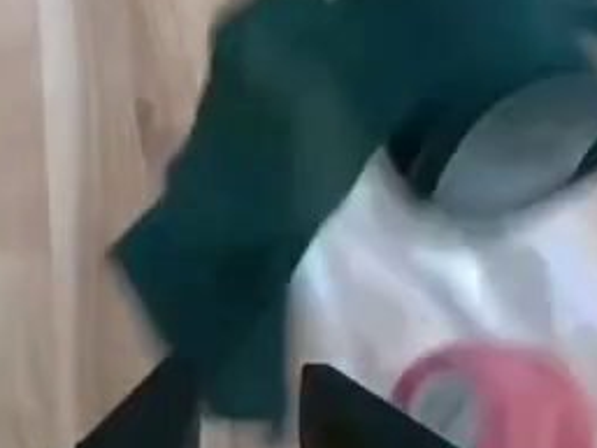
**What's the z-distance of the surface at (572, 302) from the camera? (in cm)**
The camera is 39.4 cm from the surface at (572, 302).

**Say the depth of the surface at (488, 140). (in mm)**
158 mm from the camera.

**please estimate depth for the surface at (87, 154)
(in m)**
The surface at (87, 154) sits about 0.306 m away.

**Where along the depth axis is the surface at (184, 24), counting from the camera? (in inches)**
About 16.2 in.

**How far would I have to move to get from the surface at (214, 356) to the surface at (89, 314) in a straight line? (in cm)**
The distance is about 11.4 cm.

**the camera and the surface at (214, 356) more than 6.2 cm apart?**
Yes.

